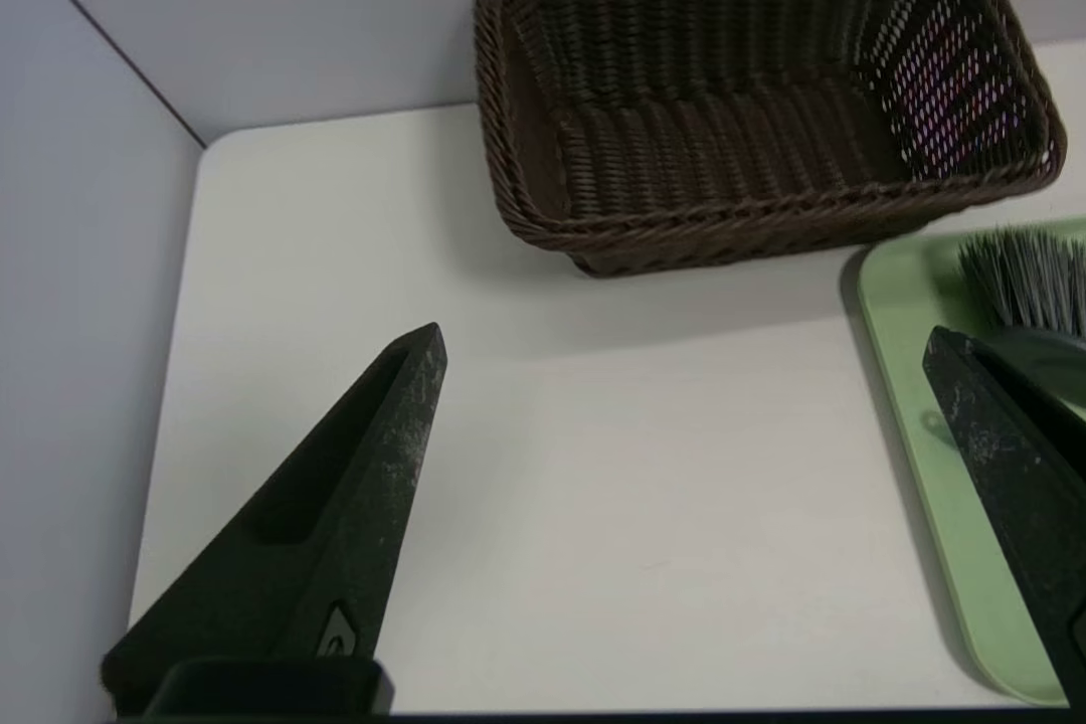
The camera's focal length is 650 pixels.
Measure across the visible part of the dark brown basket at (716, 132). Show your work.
Physical size ≈ 29.8 cm
Edges: (485, 137), (1065, 137)
Size in the image = 1065 − 485 = 580 px
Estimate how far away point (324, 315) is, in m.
0.410
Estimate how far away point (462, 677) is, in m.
0.325
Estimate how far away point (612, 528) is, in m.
0.354
